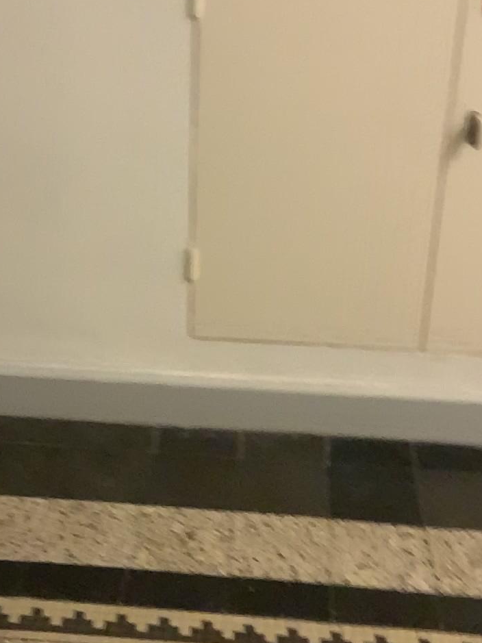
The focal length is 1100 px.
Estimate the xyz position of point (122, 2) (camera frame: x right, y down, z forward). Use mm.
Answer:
(-246, -663, 2242)

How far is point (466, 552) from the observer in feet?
7.56

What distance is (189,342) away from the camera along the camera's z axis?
2.58 m

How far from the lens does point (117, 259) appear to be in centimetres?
251

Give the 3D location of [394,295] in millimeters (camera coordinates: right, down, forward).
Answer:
(344, -59, 2481)

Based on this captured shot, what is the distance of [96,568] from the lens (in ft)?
7.23

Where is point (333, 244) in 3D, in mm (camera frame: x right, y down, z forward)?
(204, -172, 2441)

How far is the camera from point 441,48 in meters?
2.23

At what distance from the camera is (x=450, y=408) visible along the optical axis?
101 inches

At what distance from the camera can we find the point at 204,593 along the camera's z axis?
215cm

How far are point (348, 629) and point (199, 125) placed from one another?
107cm

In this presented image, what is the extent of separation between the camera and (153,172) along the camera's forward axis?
2.41 metres

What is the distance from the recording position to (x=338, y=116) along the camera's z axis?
231 cm
